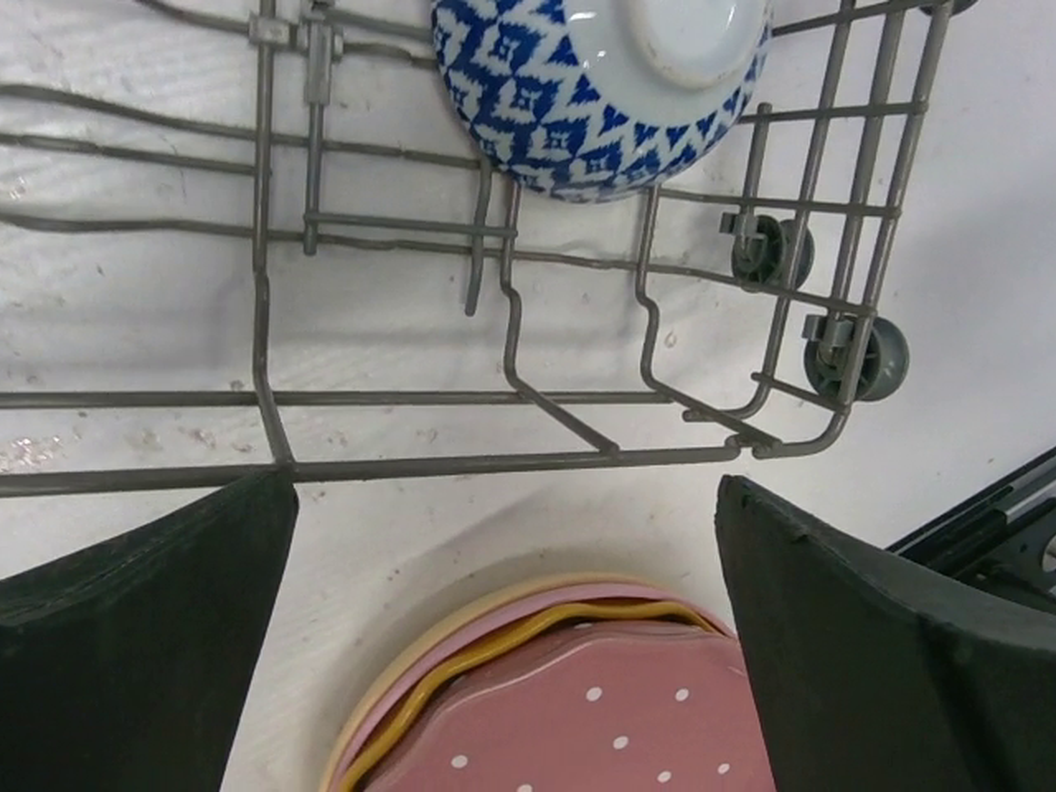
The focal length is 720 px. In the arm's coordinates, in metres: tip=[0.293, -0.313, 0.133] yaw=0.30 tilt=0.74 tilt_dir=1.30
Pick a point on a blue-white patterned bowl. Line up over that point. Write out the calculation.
Blue-white patterned bowl: at (601, 86)
Where the gripper would land: (367, 369)
Gap right in the image: about 0.054 m
Gap up in the image: about 0.088 m
Image right, in the arm's axes = (cos(yaw), sin(yaw)) = (cos(0.30), sin(0.30)) = (0.955, 0.296)
Image up, in the arm's axes = (-sin(yaw), cos(yaw)) = (-0.296, 0.955)
Move = gap right * image right + gap up * image up = 0.054 * (0.955, 0.296) + 0.088 * (-0.296, 0.955) = (0.026, 0.100) m
New position = tip + move = (0.293, -0.313) + (0.026, 0.100) = (0.319, -0.213) m
Length of the move = sqrt(0.026^2 + 0.100^2) = 0.103 m
Lined up before moving (within 0.02 m)? 0.103 >= 0.02, so no
